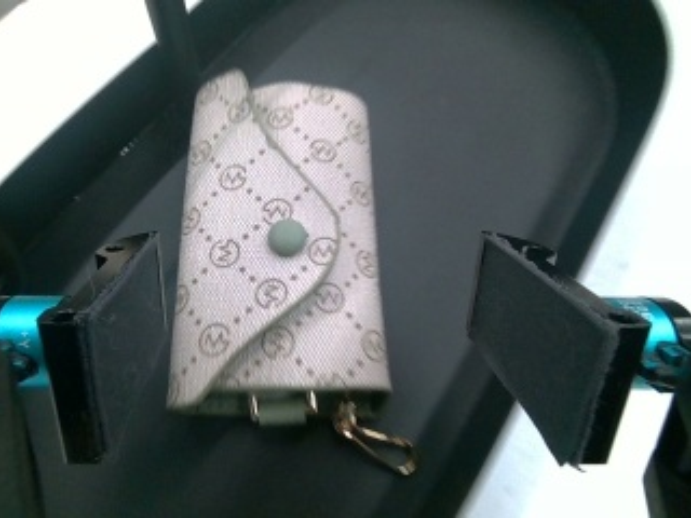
- Would a ruler show the key pouch as wider than 74 mm? Yes or no?
= No
